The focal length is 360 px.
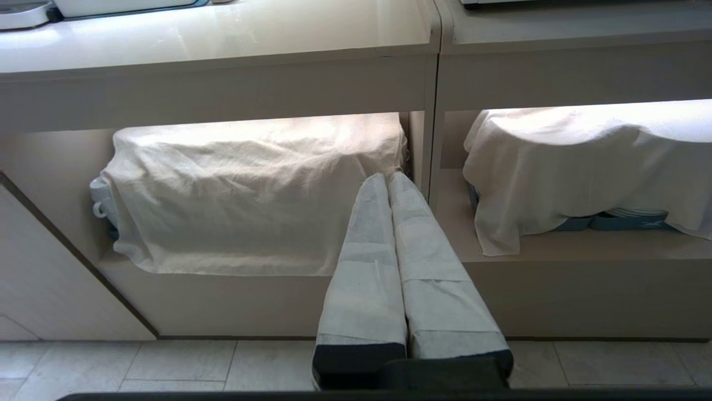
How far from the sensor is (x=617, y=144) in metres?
0.739

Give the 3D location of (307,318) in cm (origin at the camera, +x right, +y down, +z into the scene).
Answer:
(-14.4, 32.9, 105.5)

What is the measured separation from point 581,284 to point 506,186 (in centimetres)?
32.5

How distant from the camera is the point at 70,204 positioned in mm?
850

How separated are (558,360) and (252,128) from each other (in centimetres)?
107.6

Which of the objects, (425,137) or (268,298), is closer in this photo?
(425,137)

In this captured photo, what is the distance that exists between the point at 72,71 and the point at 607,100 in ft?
2.652

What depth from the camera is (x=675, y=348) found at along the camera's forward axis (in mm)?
1054

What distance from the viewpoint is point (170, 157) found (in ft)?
2.926

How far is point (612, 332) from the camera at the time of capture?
1.051 meters

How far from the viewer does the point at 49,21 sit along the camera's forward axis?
0.750 m

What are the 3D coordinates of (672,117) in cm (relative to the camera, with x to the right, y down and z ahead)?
(63.5, -17.8, 73.0)

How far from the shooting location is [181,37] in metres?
0.607

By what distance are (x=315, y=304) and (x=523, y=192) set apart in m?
0.597

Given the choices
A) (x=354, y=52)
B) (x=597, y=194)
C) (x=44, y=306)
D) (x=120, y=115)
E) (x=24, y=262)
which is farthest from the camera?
(x=44, y=306)

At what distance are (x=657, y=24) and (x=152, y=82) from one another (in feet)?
2.372

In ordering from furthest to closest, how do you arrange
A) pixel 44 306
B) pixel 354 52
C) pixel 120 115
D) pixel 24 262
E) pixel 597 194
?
pixel 44 306 > pixel 24 262 > pixel 597 194 > pixel 120 115 > pixel 354 52

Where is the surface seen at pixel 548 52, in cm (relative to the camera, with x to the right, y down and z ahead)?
(26.2, -21.0, 49.7)

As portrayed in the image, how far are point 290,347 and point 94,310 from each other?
0.580m

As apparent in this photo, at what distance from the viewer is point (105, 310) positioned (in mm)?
1049

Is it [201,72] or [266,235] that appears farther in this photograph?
[266,235]

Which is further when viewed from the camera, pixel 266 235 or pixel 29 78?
pixel 266 235

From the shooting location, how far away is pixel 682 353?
104.4 cm
